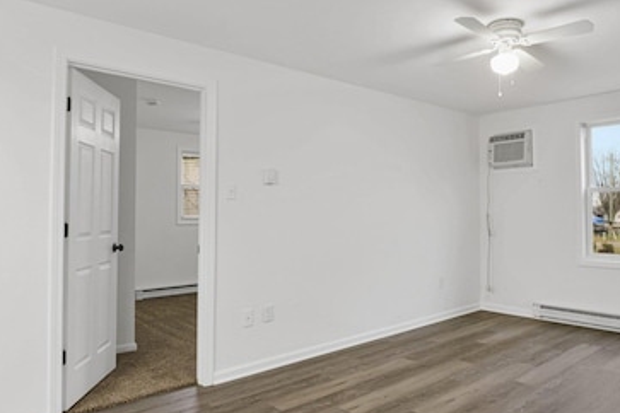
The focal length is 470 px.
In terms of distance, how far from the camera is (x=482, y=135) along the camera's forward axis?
5531 mm

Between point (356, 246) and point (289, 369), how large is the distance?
1269 millimetres

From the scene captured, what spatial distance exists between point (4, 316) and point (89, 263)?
66cm

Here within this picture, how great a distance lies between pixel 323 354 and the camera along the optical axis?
4.05m

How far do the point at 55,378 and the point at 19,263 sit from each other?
68 centimetres

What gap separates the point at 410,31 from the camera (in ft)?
10.1

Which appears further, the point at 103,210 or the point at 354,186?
the point at 354,186

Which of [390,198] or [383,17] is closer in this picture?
[383,17]

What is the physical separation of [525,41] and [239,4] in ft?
5.63

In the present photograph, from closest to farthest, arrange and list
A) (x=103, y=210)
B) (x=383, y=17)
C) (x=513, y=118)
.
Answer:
(x=383, y=17) → (x=103, y=210) → (x=513, y=118)

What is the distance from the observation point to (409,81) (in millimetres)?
4236

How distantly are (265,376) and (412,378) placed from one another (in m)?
1.09

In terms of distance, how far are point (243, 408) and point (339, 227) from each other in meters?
1.79

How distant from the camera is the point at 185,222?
7.72 m

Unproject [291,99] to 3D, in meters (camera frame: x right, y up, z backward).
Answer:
(-0.12, 0.86, -3.97)

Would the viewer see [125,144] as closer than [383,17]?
No

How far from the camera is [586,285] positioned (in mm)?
4489

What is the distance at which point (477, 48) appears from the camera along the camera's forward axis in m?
3.32

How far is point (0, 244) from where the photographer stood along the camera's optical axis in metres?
2.84

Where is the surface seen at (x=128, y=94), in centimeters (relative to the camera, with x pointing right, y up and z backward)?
(-150, 95, -441)

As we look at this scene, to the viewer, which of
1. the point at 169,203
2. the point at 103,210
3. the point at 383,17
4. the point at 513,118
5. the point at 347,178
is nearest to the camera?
the point at 383,17

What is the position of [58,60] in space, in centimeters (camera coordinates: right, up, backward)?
(-140, 83, -302)

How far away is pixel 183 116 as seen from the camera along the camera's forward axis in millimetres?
6574
